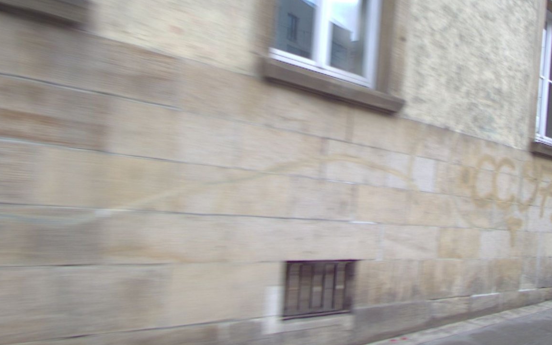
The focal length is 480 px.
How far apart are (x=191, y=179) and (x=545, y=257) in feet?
15.8

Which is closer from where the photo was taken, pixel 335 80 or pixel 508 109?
pixel 335 80

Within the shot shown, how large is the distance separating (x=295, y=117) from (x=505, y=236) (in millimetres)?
3120

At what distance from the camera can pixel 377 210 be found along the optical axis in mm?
4014

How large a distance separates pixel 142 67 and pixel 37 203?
93 centimetres

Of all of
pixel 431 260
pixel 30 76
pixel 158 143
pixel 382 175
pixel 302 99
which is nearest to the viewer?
pixel 30 76

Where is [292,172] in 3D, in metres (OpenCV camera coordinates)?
(0.13, 0.00, 3.50)

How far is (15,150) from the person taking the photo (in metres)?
2.60

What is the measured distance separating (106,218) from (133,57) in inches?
35.6

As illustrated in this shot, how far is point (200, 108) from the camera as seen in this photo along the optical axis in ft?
10.3

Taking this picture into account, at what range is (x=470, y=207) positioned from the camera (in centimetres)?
475

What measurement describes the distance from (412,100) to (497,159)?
1.50 metres

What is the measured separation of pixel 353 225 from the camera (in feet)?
12.6

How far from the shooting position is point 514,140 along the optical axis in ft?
17.1

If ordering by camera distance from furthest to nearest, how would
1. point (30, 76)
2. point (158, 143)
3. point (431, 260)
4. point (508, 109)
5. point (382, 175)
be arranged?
1. point (508, 109)
2. point (431, 260)
3. point (382, 175)
4. point (158, 143)
5. point (30, 76)

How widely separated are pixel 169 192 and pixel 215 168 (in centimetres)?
34

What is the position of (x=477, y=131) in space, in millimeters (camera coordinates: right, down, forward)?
(2098, -417, 4790)

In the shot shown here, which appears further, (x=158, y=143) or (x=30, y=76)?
(x=158, y=143)

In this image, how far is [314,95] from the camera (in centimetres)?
364

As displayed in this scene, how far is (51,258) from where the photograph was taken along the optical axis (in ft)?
8.77

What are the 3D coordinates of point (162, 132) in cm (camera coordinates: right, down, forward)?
(-68, -23, 301)

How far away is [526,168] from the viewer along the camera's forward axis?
535 cm

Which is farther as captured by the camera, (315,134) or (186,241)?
(315,134)
